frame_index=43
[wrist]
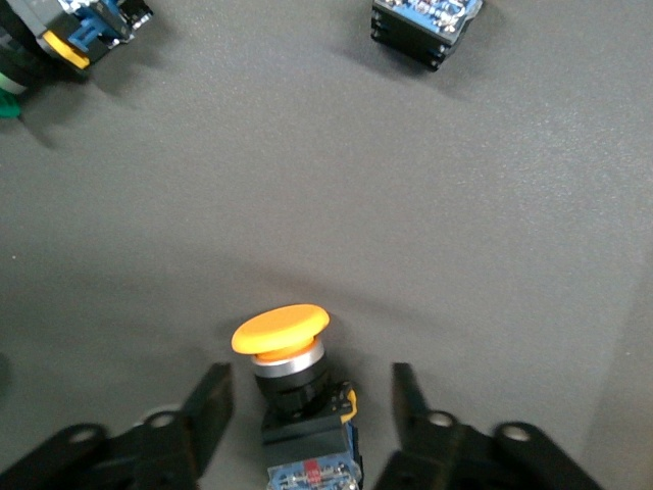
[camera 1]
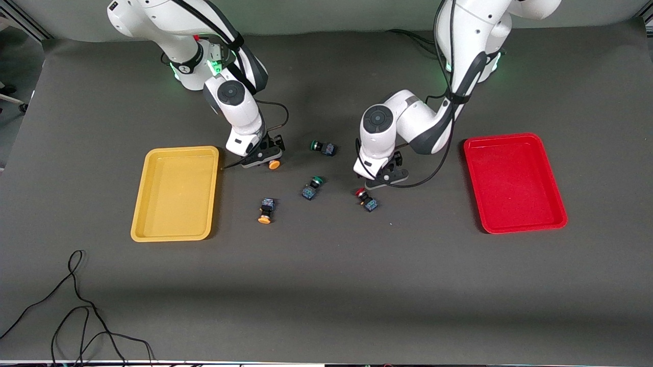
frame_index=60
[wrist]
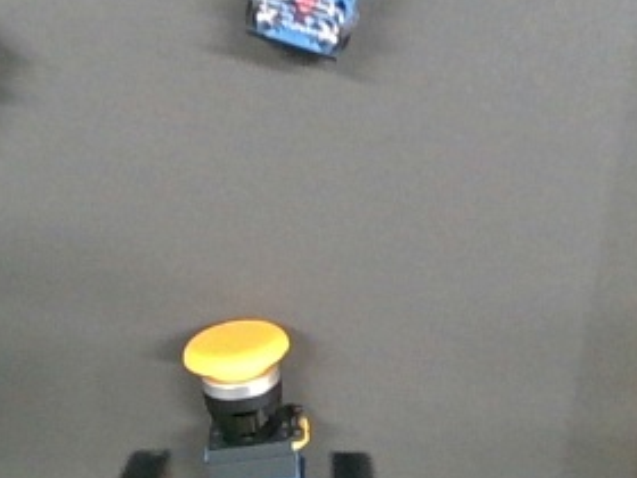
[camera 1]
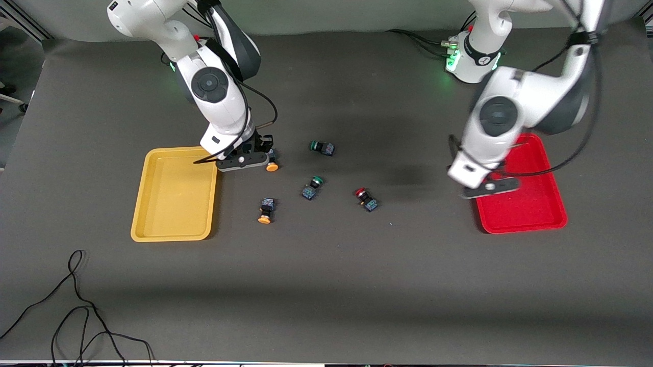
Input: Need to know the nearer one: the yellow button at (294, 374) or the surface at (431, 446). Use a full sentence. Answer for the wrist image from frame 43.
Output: Between the yellow button at (294, 374) and the surface at (431, 446), the one that comes first in depth is the surface at (431, 446).
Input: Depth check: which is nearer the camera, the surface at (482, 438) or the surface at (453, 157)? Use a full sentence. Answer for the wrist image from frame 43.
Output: Looking at the surface at (482, 438) and the surface at (453, 157), the camera sits closer to the surface at (482, 438).
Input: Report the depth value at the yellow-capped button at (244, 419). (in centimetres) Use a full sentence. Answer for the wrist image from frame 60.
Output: Relative to the camera, the yellow-capped button at (244, 419) sits at a depth of 32.2 cm.
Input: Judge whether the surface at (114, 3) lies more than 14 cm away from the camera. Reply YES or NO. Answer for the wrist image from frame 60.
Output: YES.
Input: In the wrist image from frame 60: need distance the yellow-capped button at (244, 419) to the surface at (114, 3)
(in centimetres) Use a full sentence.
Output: A straight line from the yellow-capped button at (244, 419) to the surface at (114, 3) would be 15.9 cm long.
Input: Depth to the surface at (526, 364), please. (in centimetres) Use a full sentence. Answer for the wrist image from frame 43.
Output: The distance between the lens and the surface at (526, 364) is 17.5 cm.
